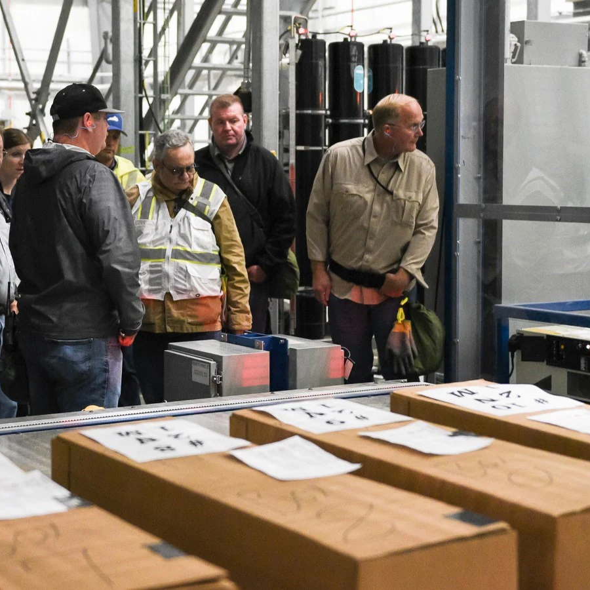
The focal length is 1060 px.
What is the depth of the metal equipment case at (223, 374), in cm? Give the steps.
Endpoints: (164, 373), (269, 364)
Real span ≈ 27.6 cm
Apparent span = √((269 - 164)² + (373 - 364)²) = 105 px
Depth = focal length × real span / apparent span = 1060 × 27.6 / 105 = 278.6 cm
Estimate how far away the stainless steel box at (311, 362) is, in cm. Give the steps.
Endpoints: (288, 367), (348, 367)
Real span ≈ 16.1 cm
Apparent span = 348 - 288 = 60 px
Depth = focal length × real span / apparent span = 1060 × 16.1 / 60 = 284.4 cm
